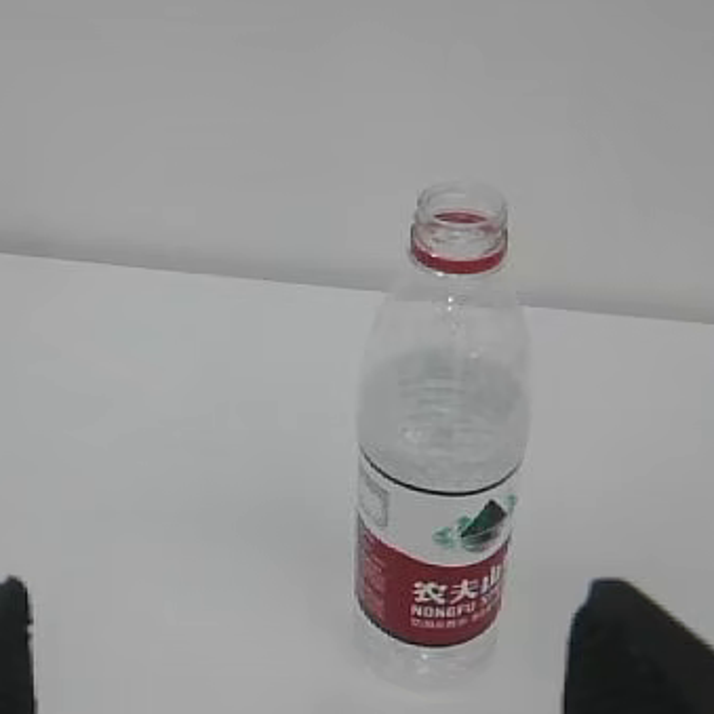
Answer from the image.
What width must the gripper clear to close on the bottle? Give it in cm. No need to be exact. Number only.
6
